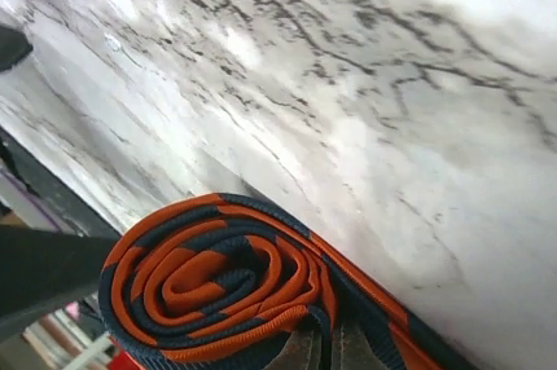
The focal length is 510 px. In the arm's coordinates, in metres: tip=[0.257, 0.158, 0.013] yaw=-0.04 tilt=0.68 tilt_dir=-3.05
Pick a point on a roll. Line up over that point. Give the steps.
Roll: at (215, 282)
Spot straight below the gripper: (349, 304)
Offset right in the image ≈ -0.027 m
Offset up in the image ≈ 0.017 m
Image right, in the arm's axes = (cos(yaw), sin(yaw)) = (cos(-0.04), sin(-0.04)) = (0.999, -0.040)
Image up, in the arm's axes = (-sin(yaw), cos(yaw)) = (0.040, 0.999)
Move = offset right × image right + offset up × image up = -0.027 × (0.999, -0.040) + 0.017 × (0.040, 0.999) = (-0.026, 0.018) m
New position = tip + move = (0.257, 0.158) + (-0.026, 0.018) = (0.231, 0.176) m
Distance to move = √((-0.026)² + 0.018²) = 0.032 m
Already lined up (within 0.02 m)? 0.032 ≥ 0.02, so no
